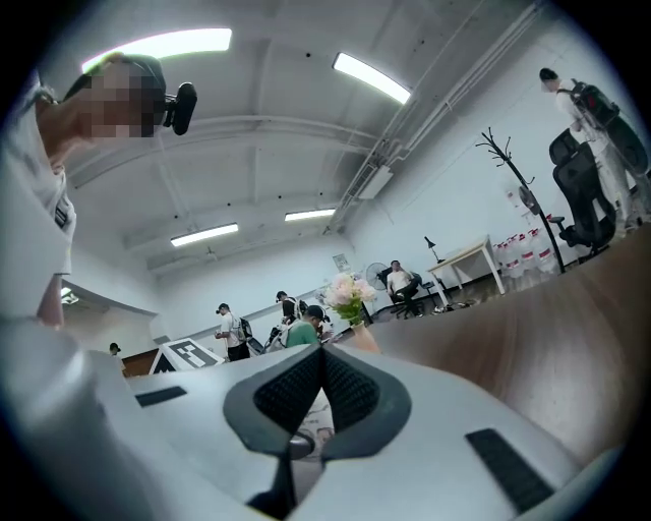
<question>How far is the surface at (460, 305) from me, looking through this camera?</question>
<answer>Estimated at 63.2 in.</answer>
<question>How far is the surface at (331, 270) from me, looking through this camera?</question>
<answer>Estimated at 169.5 in.</answer>
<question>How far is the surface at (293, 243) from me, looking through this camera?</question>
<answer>Estimated at 163.4 in.</answer>
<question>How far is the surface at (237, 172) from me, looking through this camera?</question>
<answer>Estimated at 81.6 in.</answer>
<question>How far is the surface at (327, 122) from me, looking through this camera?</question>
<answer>Estimated at 76.7 in.</answer>
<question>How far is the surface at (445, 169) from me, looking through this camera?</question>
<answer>Estimated at 80.7 in.</answer>
